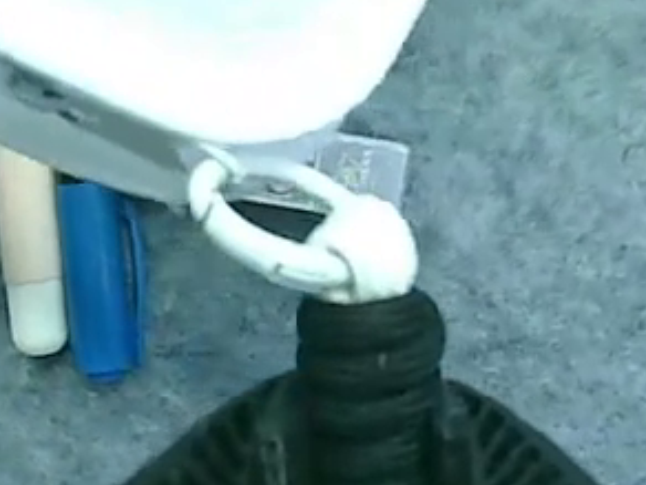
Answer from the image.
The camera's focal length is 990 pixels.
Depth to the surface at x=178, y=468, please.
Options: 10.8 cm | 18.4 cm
10.8 cm
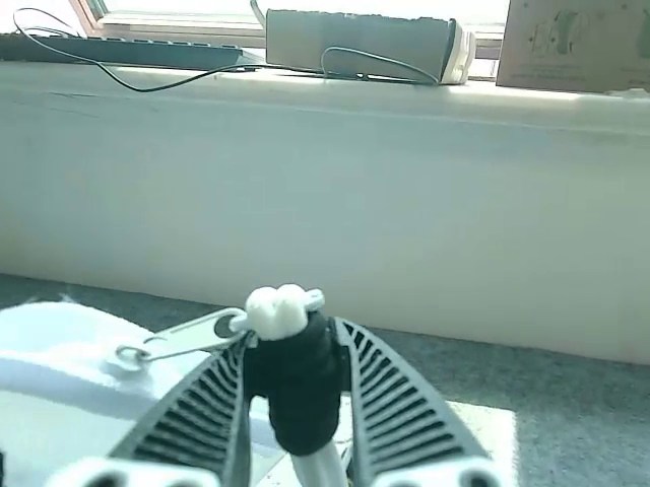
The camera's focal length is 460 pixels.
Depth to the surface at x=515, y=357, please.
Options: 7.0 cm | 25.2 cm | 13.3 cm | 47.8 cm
47.8 cm
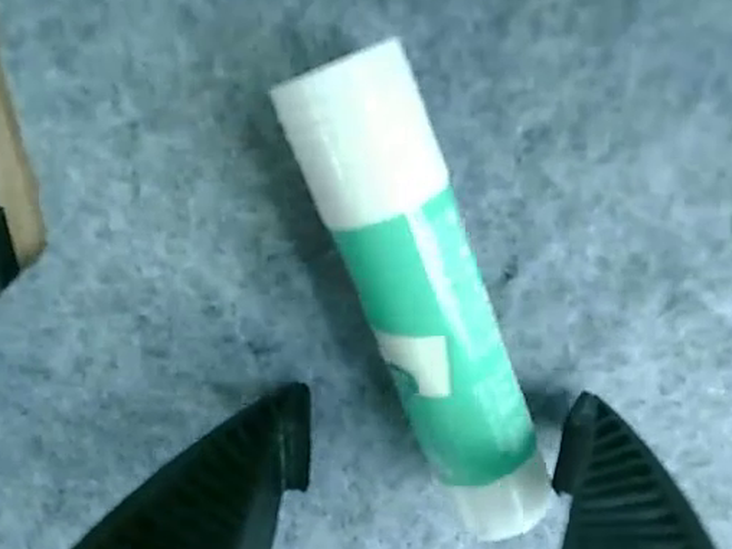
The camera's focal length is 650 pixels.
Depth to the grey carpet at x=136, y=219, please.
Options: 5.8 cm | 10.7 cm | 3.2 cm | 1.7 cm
10.7 cm
